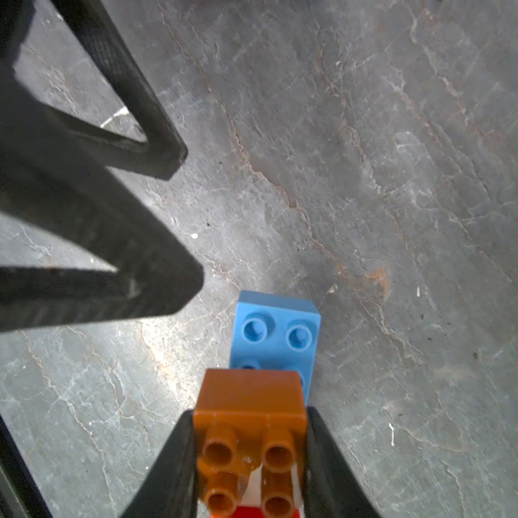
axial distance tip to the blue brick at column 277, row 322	2.3 cm.
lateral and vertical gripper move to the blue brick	Right by 1.0 cm, up by 2.0 cm.
